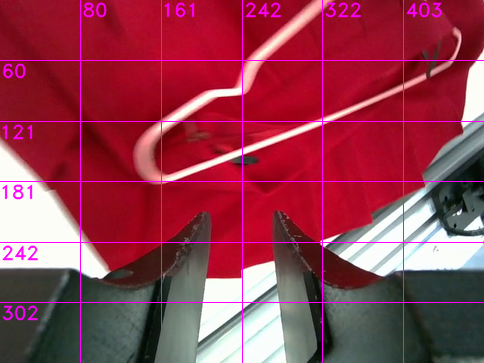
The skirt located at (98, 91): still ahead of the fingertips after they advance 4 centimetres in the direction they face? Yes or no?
yes
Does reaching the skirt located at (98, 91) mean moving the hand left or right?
For the skirt located at (98, 91), it's left.
